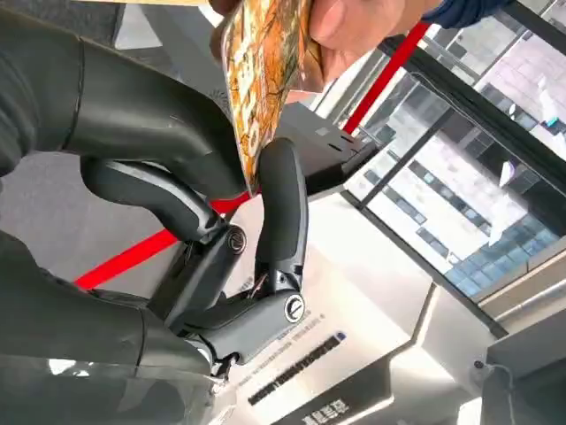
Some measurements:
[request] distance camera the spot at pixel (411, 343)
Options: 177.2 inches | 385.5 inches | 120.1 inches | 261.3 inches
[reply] 120.1 inches
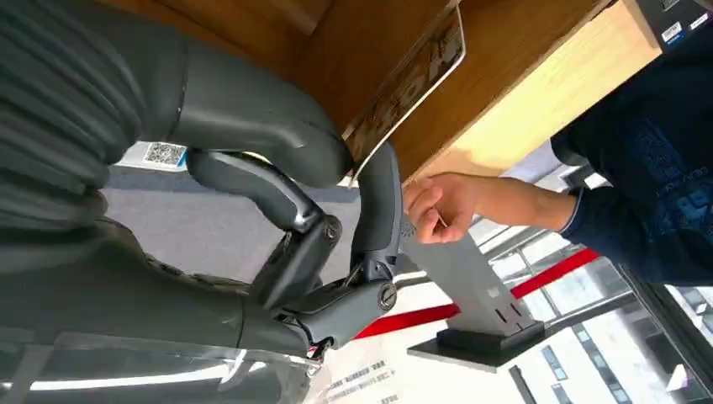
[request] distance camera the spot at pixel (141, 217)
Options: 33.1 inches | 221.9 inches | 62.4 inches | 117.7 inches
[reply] 62.4 inches
